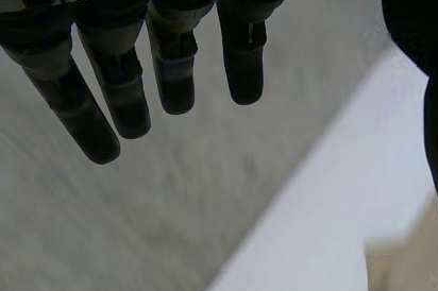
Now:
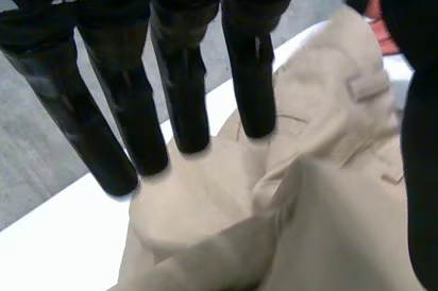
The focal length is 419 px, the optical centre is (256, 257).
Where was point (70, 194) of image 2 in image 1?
[224, 288]
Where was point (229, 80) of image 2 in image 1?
[328, 130]
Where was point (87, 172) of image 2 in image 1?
[228, 262]
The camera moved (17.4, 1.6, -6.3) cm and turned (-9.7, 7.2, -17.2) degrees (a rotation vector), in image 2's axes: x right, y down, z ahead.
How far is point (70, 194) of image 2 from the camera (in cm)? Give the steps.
In image 1: (224, 288)
Lens distortion: small
Corrected for the turn = (224, 288) rotated by (9.7, -7.2, 17.2) degrees = (173, 199)
Shift in x = 173 − 70 = 103 px
Pixels from centre = 173 − 256 = -83 px
Depth = (focal length × move right − pixels from centre × move ahead) ÷ shift = (419 × 17.4 − (-83) × (-6.3)) ÷ 103 = (7290.6 − 522.9) ÷ 103 = 6767.7 ÷ 103 = 65.7 cm
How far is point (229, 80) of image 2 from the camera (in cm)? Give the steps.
In image 1: (328, 130)
Lens distortion: small
Corrected for the turn = (328, 130) rotated by (9.7, -7.2, 17.2) degrees = (325, 73)
Shift in x = 325 − 229 = 96 px
Pixels from centre = 325 − 256 = 69 px
Depth = (focal length × move right − pixels from centre × move ahead) ÷ shift = (419 × 17.4 − 69 × (-6.3)) ÷ 96 = (7290.6 − (-434.7)) ÷ 96 = 7725.3 ÷ 96 = 80.5 cm
